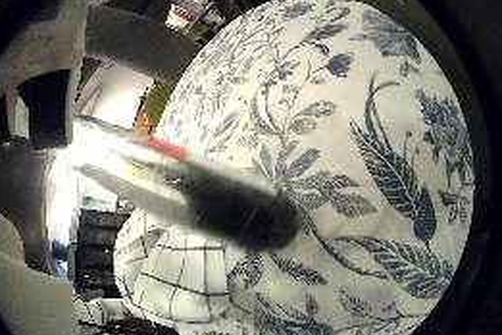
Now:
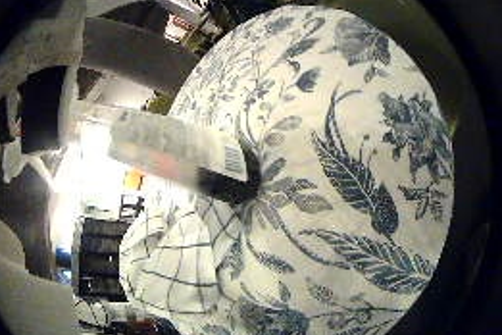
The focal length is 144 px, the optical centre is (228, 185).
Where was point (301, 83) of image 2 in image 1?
[331, 67]
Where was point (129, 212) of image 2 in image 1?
[126, 205]
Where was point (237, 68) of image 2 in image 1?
[251, 49]
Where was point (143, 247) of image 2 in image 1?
[140, 245]
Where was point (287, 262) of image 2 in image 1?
[318, 273]
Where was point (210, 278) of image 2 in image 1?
[220, 285]
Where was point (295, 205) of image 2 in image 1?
[331, 206]
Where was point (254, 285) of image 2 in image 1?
[275, 297]
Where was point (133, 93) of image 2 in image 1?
[133, 81]
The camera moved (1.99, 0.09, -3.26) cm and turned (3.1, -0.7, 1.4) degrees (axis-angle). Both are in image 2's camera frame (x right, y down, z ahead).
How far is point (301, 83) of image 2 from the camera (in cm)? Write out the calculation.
In image 1: (331, 67)
Lens distortion: too large to triangulate
Estimated depth: about 13.9 cm
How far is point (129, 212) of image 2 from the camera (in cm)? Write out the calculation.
In image 1: (126, 205)
Lens distortion: too large to triangulate
Estimated depth: about 360.6 cm
